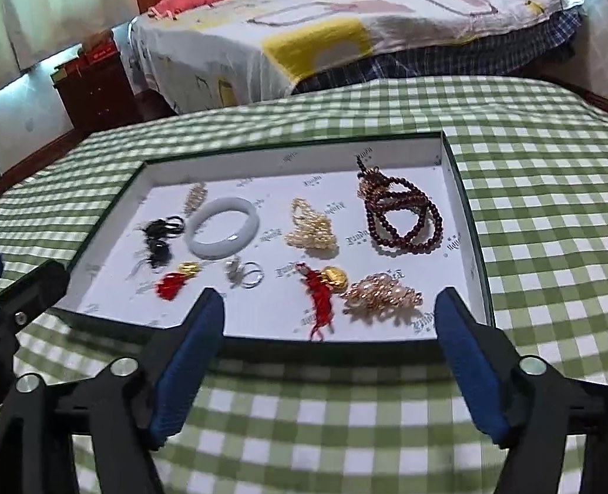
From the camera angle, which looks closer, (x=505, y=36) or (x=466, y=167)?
(x=466, y=167)

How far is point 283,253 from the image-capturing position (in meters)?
0.288

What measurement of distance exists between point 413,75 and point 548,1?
0.835m

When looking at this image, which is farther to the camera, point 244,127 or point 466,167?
point 244,127

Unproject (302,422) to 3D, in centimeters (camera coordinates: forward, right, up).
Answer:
(19.3, -0.2, -10.2)

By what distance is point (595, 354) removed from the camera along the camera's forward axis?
167 millimetres

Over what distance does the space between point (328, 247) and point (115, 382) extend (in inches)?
8.36

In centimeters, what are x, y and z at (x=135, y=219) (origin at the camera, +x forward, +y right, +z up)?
(36.4, -18.3, 2.6)

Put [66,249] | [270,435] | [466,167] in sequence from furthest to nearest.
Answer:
[66,249], [466,167], [270,435]

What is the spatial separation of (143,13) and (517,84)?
7.802ft

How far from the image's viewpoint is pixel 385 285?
238mm

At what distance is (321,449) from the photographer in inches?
7.06

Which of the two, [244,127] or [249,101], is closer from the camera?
[244,127]

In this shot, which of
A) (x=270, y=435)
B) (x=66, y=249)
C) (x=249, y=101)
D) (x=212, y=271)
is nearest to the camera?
(x=270, y=435)

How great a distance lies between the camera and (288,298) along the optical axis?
256 mm

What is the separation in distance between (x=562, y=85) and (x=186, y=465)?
1880mm

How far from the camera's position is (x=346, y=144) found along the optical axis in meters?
0.333

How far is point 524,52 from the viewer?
2.955ft

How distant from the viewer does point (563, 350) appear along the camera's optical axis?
0.584ft

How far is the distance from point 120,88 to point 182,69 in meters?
1.194

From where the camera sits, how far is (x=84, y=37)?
5.768ft

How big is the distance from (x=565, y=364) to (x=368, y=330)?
0.429 ft

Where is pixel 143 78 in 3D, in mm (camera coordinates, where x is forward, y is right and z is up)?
(2130, -1137, 1119)
